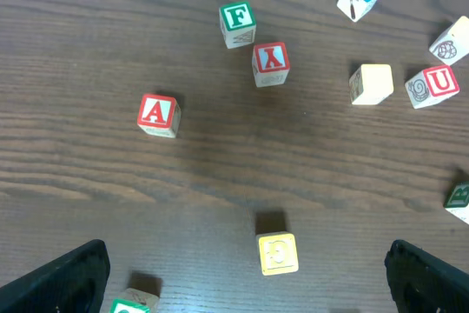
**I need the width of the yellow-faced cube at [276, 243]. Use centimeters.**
3.0 cm

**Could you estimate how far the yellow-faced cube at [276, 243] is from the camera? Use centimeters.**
23.2 cm

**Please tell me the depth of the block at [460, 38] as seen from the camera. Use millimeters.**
281 mm

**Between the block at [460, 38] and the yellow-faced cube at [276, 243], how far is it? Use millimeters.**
274 mm

